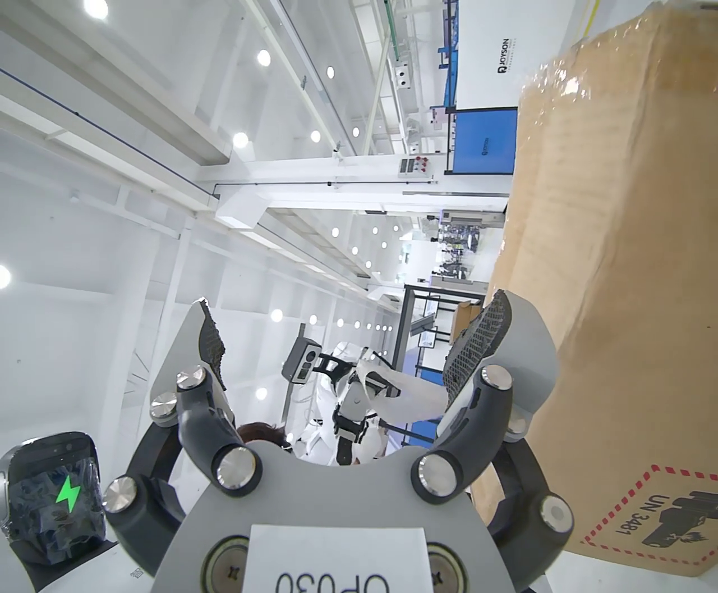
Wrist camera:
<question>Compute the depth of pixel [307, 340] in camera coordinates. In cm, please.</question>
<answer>40.6</answer>
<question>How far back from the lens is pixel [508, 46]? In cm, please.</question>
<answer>219.5</answer>
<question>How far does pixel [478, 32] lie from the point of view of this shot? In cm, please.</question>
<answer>214.6</answer>
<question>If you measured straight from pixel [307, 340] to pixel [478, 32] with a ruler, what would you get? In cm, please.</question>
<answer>317.8</answer>
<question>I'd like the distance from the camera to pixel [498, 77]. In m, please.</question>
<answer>2.511</answer>
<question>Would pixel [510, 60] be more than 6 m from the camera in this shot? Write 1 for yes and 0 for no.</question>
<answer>0</answer>
